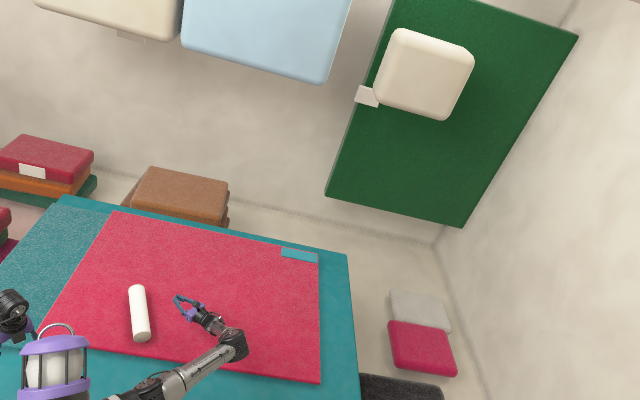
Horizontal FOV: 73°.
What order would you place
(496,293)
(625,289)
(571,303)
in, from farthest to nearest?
(496,293), (571,303), (625,289)

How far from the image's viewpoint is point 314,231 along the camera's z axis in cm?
404.7

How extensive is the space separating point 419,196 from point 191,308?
2292 millimetres

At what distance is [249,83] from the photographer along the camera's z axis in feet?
11.27

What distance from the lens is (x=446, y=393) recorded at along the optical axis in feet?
9.85

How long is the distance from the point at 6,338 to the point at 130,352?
0.59m

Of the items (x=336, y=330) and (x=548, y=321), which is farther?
(x=548, y=321)

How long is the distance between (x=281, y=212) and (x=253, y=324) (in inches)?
82.98

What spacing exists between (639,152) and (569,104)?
73.2cm

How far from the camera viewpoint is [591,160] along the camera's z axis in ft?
8.66

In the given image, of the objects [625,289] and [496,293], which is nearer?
[625,289]

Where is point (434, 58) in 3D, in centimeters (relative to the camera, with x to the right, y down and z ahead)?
(68.2, -84.2, 259.0)

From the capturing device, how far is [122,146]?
3.73m

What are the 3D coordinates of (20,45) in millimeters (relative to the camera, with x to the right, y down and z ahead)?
(-2231, -1151, 3241)

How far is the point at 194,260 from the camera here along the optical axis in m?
2.31

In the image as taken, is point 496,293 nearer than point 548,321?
No

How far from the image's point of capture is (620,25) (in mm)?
2663

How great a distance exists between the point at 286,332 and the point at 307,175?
2016mm

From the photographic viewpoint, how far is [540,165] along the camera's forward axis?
10.145 ft

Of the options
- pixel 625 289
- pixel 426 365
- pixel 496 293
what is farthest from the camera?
pixel 496 293

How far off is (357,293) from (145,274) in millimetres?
1869

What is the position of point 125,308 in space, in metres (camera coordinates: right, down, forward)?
(-0.873, 0.487, 1.952)

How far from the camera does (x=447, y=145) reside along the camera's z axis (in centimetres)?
346.0
